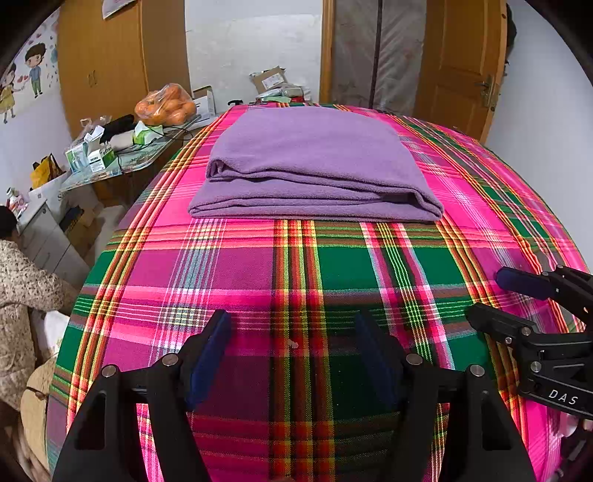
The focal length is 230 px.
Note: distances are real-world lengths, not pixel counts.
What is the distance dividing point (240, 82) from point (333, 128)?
1.566 meters

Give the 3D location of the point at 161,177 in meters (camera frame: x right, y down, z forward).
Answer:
(-0.167, -0.097, 0.237)

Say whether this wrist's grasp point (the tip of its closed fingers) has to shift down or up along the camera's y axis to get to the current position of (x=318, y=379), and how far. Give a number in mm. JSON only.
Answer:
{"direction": "down", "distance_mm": 29}

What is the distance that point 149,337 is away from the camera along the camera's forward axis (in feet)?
0.372

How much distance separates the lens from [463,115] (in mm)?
823

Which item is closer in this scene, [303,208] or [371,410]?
[371,410]

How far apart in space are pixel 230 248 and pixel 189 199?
0.087m

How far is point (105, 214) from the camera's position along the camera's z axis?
4.289 ft

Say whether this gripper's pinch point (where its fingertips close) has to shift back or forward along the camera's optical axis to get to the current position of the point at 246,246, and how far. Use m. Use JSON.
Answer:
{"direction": "forward", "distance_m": 0.033}

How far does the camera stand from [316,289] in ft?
0.463

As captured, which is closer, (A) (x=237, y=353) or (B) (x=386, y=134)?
(A) (x=237, y=353)

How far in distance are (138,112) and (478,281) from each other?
1.275 metres

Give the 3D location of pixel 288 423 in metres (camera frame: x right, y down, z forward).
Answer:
(-0.003, 0.082, 0.089)

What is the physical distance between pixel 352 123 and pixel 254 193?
15.3 centimetres

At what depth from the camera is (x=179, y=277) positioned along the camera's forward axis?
0.471ft

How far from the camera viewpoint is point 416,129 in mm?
408

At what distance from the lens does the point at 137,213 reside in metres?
0.192

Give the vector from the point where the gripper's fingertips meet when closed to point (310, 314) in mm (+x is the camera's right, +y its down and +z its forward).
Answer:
(9, 0, -1)

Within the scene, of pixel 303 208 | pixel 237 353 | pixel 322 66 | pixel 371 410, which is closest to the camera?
pixel 371 410

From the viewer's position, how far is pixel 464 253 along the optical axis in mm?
162

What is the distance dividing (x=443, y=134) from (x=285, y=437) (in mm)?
639

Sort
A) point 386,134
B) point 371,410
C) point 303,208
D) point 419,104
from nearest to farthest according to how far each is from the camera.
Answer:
point 371,410 < point 303,208 < point 386,134 < point 419,104

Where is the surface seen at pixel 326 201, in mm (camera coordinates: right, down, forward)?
(25, -43, 177)

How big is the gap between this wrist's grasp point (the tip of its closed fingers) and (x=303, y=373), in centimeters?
3.6

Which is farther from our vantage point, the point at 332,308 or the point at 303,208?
the point at 303,208

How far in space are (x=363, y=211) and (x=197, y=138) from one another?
30.1 centimetres

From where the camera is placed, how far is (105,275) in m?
0.141
